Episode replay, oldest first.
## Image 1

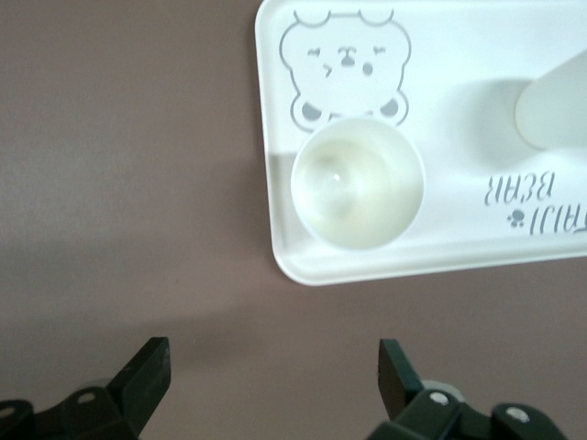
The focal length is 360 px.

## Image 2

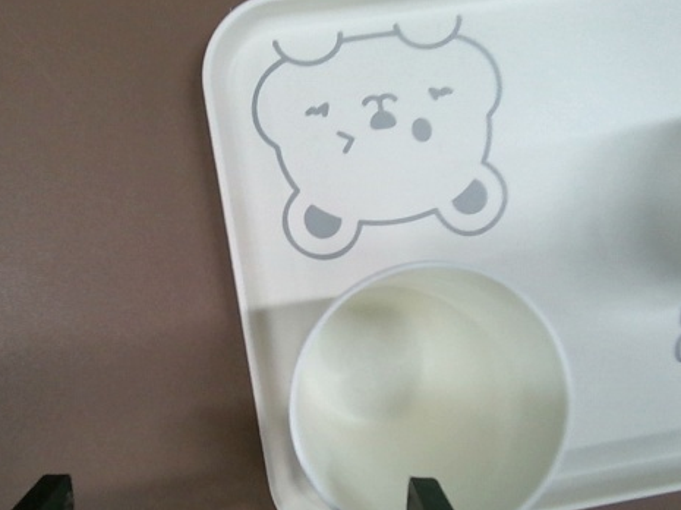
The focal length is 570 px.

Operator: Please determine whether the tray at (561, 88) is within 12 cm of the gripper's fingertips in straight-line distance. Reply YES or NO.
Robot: NO
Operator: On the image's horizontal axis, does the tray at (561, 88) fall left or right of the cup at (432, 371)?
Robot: Right
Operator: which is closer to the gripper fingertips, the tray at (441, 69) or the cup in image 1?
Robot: The cup
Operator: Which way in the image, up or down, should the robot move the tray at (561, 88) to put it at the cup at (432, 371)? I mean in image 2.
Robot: Down
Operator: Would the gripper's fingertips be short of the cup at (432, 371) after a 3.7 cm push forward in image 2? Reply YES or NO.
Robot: YES
